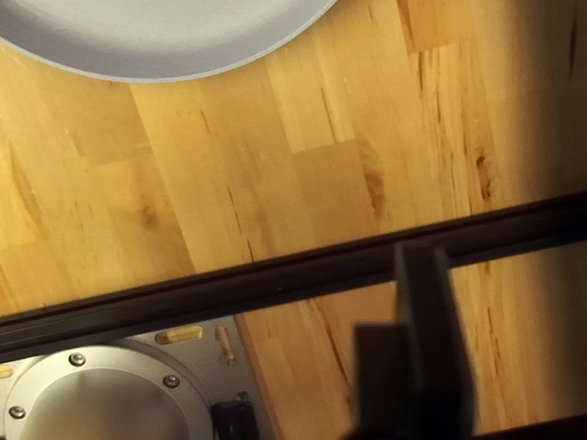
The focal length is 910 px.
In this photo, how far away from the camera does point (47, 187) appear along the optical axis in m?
0.50

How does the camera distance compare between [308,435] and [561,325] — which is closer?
[561,325]

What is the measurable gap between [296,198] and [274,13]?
101mm

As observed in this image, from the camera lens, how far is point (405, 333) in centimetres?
13.2

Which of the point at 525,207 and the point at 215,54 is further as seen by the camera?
the point at 525,207

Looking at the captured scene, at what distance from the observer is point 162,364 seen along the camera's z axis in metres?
0.54

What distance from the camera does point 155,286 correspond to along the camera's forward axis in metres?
0.53

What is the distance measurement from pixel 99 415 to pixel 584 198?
0.943ft

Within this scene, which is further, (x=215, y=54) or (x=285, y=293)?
(x=285, y=293)

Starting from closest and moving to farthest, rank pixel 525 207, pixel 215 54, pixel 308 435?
pixel 215 54 < pixel 525 207 < pixel 308 435

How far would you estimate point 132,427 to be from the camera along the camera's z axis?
0.48 m

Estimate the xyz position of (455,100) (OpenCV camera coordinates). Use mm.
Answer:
(84, -61, 479)

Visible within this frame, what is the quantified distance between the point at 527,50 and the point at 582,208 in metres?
0.09

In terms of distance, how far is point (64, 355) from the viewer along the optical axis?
0.54m

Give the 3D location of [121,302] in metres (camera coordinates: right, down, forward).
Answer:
(-0.099, 0.048, 0.530)

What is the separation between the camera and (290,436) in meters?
0.57

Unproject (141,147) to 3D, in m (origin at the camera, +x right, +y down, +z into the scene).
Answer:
(-0.080, -0.038, 0.492)

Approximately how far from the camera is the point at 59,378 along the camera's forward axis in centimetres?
53.5

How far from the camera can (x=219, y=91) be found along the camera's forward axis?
47.9 centimetres

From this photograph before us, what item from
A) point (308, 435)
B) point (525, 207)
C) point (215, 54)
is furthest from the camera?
point (308, 435)

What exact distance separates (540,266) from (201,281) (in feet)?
0.64

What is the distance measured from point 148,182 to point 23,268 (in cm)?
9.2

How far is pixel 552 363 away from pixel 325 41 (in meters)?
0.24
